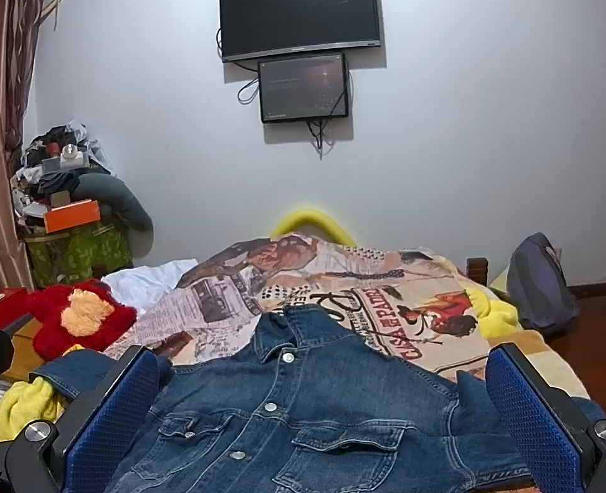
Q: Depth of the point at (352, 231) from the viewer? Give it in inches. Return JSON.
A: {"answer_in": 73.9}
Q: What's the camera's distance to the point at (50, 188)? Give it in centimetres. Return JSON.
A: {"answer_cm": 162.5}
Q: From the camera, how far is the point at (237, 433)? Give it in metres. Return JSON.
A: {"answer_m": 0.469}
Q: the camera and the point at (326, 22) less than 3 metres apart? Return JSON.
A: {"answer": true}
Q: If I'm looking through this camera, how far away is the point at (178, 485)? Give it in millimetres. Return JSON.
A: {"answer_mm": 372}
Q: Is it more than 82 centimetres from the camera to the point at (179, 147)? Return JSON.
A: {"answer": true}
